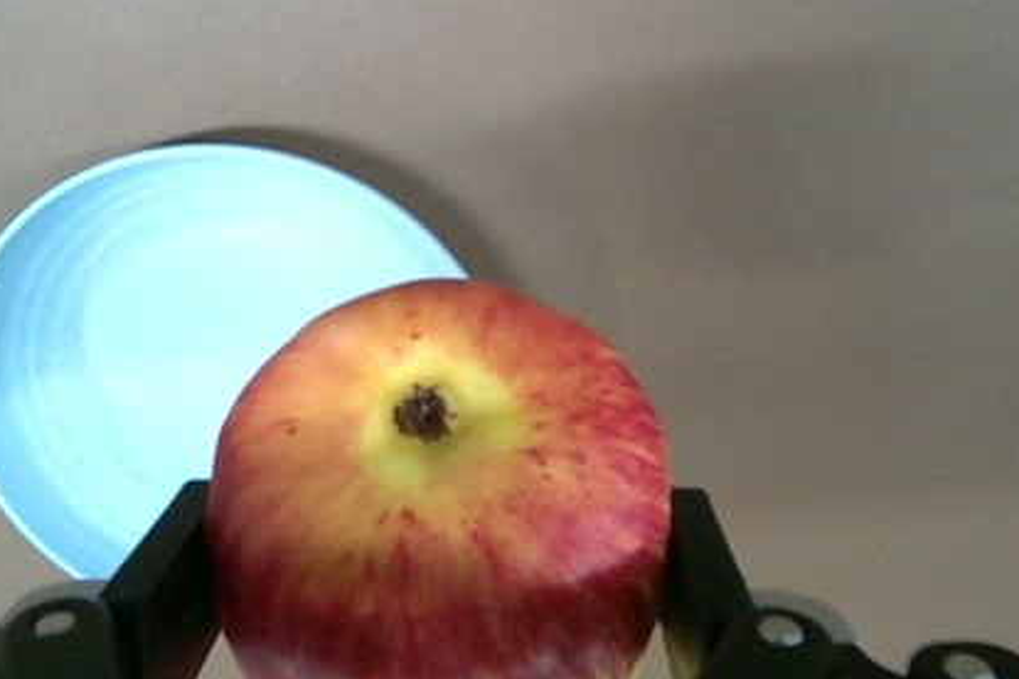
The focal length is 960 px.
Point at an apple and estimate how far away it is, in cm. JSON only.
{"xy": [439, 490], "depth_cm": 12.0}
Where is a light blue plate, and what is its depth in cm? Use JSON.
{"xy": [129, 306], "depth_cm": 35.0}
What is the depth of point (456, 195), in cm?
34.2
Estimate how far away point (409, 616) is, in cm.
11.5
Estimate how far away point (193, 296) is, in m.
0.349
